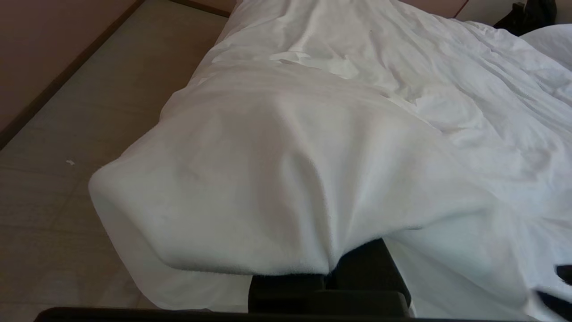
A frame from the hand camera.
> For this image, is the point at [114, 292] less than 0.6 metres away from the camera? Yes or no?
no
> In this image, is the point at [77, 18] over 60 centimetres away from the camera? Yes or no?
yes
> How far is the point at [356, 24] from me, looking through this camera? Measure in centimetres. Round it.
roughly 102 centimetres
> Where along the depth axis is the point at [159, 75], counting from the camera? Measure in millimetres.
roughly 1515 millimetres
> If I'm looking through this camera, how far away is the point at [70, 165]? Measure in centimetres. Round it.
roughly 103 centimetres
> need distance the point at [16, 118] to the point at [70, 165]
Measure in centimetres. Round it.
roughly 26 centimetres
